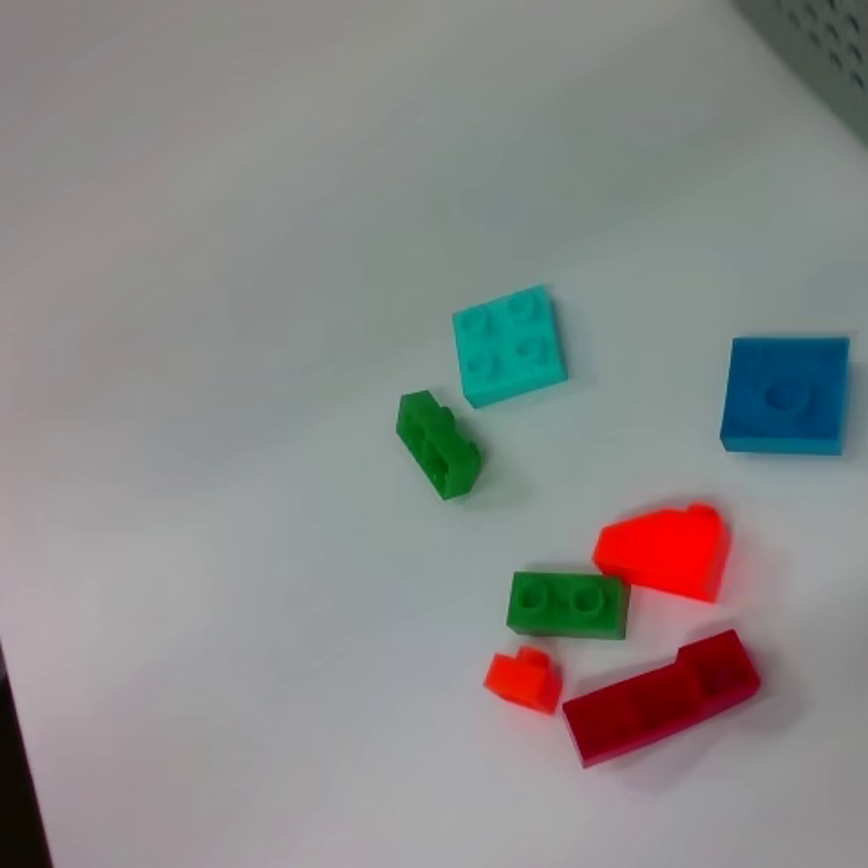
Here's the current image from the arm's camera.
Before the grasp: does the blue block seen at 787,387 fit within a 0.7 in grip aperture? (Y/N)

N

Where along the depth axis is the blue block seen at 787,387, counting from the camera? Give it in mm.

About 301 mm.

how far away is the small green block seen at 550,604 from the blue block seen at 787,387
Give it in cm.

The distance is about 9 cm.

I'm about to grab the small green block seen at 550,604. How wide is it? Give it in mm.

The small green block seen at 550,604: about 17 mm.

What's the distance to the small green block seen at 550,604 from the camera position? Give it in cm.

It's 30 cm away.

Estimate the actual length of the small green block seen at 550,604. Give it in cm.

It's 3 cm long.

